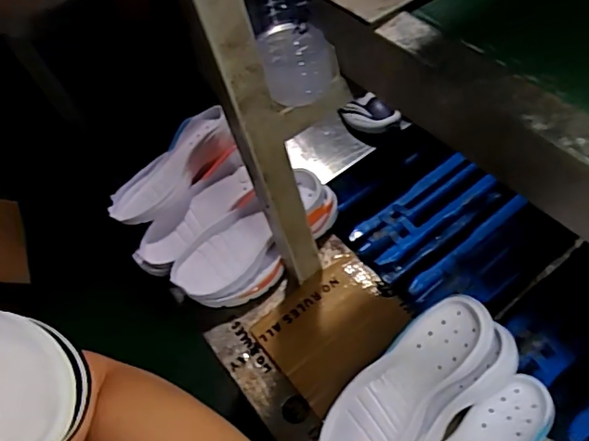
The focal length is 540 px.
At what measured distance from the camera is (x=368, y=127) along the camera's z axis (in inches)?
34.63

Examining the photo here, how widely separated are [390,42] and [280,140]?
16.9 cm

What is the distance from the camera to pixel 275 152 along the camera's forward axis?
1.892 ft

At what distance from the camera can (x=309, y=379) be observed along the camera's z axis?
67.5 cm

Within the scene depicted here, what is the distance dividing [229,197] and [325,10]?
38.9 cm

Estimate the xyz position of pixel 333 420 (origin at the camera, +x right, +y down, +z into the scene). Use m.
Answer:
(0.047, 0.229, 0.610)

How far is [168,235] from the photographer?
0.825m

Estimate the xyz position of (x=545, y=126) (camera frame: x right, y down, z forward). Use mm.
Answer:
(176, -66, 355)

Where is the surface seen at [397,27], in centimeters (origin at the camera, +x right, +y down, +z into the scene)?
(8.9, -16.6, 45.3)

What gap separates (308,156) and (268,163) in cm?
35.3

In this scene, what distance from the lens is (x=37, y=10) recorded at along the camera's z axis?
5.007 ft

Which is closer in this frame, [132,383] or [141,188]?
[132,383]

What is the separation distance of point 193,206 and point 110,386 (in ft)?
1.516

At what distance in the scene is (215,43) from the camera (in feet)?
1.507

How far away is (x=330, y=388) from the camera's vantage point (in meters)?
0.659

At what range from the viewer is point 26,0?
153.6cm

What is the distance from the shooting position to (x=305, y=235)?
684 mm

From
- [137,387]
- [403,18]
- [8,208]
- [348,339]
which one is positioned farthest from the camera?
[8,208]

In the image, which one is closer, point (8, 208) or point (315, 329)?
point (315, 329)

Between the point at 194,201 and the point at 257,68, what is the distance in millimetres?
375

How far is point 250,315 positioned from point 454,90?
0.451 metres

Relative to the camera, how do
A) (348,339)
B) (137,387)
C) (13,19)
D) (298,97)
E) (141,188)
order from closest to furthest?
(137,387)
(298,97)
(348,339)
(141,188)
(13,19)

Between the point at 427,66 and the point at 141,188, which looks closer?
the point at 427,66
